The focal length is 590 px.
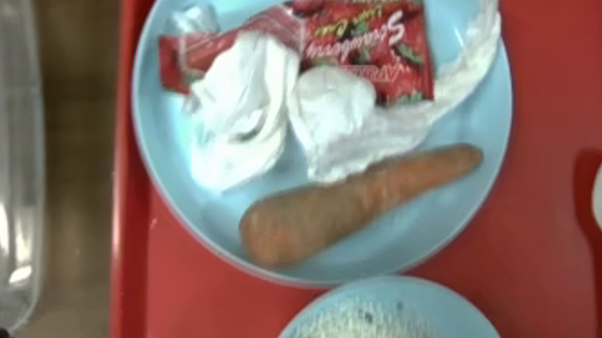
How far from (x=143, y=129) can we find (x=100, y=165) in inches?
1.40

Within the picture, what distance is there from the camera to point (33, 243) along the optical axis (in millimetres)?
284

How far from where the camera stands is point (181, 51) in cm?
27.5

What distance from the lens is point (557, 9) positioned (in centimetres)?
31.6

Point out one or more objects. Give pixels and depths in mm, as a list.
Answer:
- red-and-white wrapper [353, 33]: 282 mm

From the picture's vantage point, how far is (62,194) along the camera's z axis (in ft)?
0.944

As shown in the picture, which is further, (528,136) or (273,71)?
(528,136)

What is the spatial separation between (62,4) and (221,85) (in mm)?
95

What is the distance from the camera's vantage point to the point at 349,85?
0.276 metres

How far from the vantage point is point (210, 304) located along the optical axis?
0.293m

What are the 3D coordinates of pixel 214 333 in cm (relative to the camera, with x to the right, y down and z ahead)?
(-4.3, 8.1, 29.3)

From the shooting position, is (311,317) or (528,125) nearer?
(311,317)

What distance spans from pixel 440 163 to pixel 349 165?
45 millimetres

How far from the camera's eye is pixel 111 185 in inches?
11.44

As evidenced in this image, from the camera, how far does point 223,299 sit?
0.294 metres

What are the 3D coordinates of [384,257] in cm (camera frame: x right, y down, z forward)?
(4.1, 4.3, 29.0)

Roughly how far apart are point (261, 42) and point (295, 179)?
70mm
